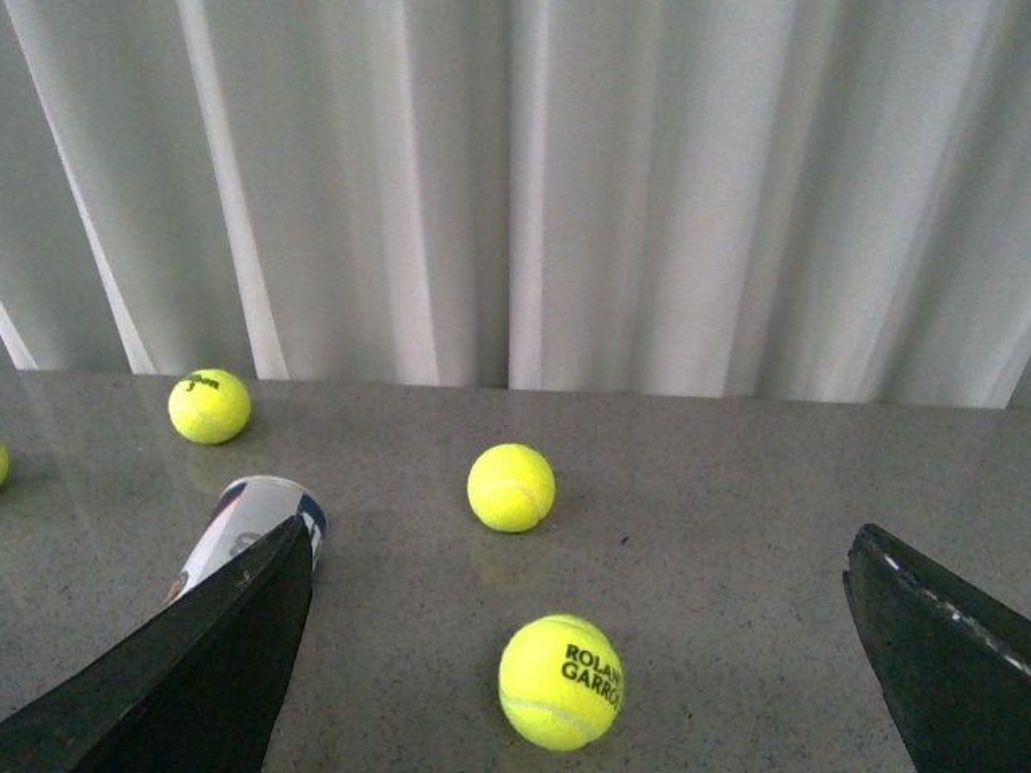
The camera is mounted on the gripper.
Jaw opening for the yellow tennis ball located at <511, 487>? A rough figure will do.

7 centimetres

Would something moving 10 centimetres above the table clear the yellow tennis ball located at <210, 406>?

Yes

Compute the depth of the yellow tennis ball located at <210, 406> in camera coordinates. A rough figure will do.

56 centimetres

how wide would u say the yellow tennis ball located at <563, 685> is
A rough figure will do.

6 centimetres

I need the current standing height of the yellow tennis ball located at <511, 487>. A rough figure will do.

6 centimetres

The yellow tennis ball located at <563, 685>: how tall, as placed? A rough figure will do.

7 centimetres

